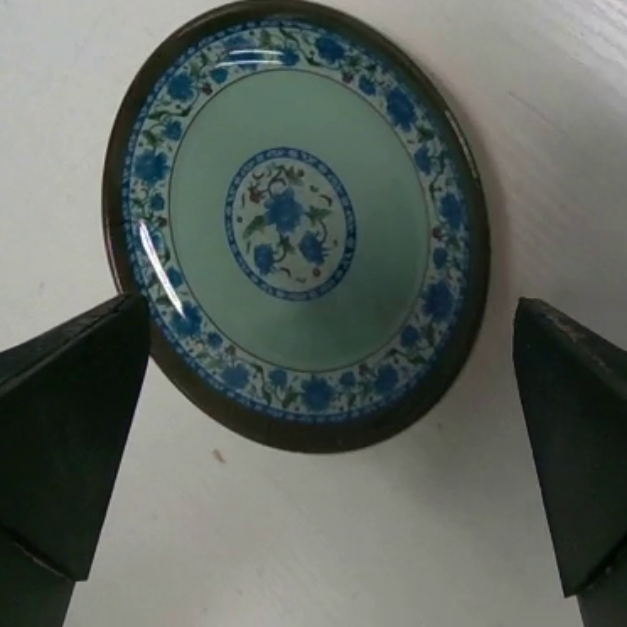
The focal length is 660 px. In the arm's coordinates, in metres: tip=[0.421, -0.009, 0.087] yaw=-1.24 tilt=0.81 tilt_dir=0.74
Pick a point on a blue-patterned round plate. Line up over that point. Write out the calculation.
Blue-patterned round plate: pixel (294, 198)
Going straight down, the gripper lands at: (422, 257)
Gap right in the image ≈ -0.047 m
Gap up in the image ≈ 0.017 m
Image right, in the arm's axes = (cos(yaw), sin(yaw)) = (cos(-1.24), sin(-1.24)) = (0.325, -0.946)
Image up, in the arm's axes = (-sin(yaw), cos(yaw)) = (0.946, 0.325)
Move = gap right × image right + gap up × image up = -0.047 × (0.325, -0.946) + 0.017 × (0.946, 0.325) = (0.001, 0.050) m
Target = tip + move = (0.421, -0.009) + (0.001, 0.050) = (0.422, 0.041) m
Distance to move = √(0.001² + 0.050²) = 0.050 m
Lined up to begin with (within 0.02 m)? 0.050 ≥ 0.02, so no
